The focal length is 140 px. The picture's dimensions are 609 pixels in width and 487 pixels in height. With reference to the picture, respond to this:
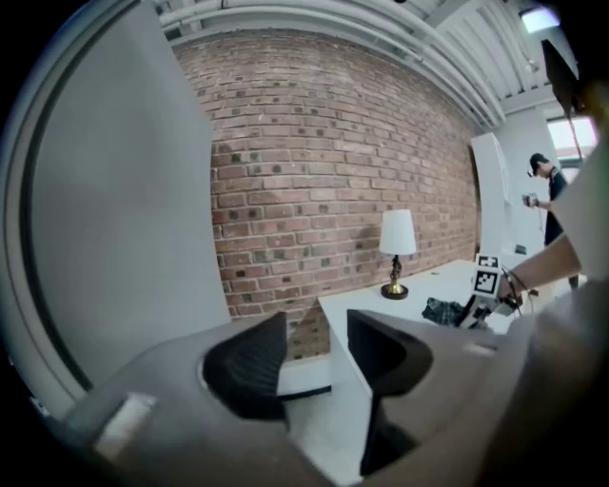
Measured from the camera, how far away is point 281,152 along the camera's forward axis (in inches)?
20.56

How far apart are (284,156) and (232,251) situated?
434mm

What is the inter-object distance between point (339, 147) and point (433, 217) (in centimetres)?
73.5

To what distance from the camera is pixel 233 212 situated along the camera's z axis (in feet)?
1.669

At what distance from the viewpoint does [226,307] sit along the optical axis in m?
0.469

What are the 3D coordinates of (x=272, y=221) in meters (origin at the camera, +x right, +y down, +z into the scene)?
(-0.152, -0.074, 0.547)

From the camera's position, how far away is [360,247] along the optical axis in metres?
0.648

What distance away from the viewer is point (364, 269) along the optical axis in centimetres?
66.8

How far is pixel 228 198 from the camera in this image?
498mm

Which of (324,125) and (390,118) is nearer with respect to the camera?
(324,125)

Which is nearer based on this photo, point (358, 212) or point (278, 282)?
point (278, 282)

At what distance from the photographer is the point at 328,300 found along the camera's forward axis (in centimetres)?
59.9

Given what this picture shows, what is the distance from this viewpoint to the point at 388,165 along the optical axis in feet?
2.100

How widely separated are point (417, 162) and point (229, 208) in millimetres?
1027

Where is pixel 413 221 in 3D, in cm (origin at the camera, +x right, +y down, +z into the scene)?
(57.7, -10.8, 71.5)

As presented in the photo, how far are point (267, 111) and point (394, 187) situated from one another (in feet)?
2.303
